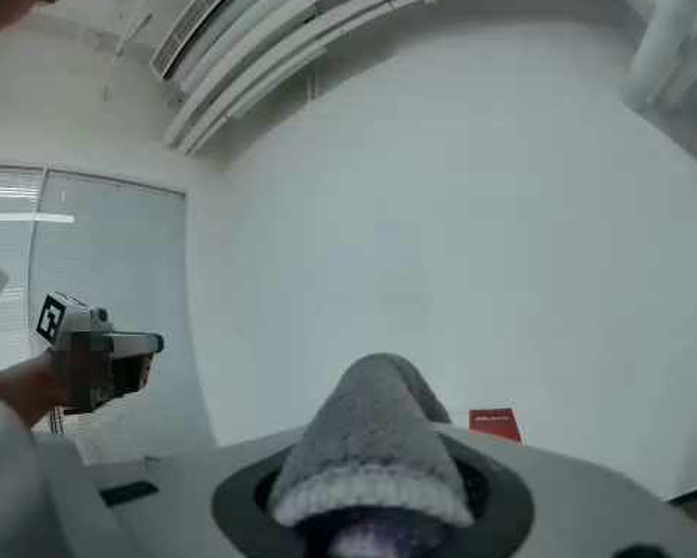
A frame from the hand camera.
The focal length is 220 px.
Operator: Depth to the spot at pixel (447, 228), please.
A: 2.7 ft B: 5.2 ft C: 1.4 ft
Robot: A
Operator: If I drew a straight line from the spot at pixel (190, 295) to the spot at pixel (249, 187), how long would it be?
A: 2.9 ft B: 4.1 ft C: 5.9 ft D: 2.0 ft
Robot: A
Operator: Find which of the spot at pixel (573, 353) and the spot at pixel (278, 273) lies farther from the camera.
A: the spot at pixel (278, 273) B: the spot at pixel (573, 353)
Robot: A
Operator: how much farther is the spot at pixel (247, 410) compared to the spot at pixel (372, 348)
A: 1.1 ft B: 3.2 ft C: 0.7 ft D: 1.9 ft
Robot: A
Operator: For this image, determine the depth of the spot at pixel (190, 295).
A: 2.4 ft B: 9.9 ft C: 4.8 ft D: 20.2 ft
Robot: C
